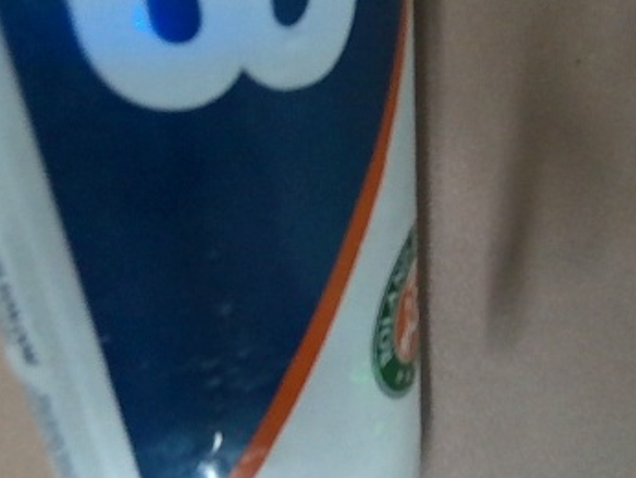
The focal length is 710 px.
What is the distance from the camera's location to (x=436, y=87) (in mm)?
149

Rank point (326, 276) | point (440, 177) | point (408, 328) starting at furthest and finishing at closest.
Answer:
point (440, 177), point (408, 328), point (326, 276)

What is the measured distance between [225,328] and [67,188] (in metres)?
0.03

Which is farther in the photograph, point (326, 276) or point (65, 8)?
point (326, 276)

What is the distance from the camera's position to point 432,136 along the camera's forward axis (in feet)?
0.50

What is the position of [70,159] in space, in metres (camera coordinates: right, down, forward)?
(-0.028, -0.009, 0.080)

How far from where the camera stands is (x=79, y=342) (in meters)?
0.09

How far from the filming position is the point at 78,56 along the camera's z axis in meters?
0.07

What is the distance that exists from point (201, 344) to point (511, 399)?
11.8cm

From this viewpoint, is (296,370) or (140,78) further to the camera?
(296,370)

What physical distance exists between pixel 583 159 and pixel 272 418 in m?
0.09

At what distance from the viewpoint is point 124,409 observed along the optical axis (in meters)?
0.10

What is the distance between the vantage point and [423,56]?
0.479 ft

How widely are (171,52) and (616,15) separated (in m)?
0.10

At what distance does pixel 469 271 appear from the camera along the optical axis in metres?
0.17

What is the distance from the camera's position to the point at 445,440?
193 millimetres

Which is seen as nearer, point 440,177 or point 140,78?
point 140,78

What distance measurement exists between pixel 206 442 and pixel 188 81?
5.0cm

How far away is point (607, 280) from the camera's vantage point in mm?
167

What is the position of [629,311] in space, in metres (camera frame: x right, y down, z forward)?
(0.075, 0.018, 0.171)

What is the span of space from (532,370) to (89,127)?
138 mm

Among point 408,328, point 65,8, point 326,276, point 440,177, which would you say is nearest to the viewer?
point 65,8

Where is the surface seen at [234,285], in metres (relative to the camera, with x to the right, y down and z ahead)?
(-0.010, 0.006, 0.089)
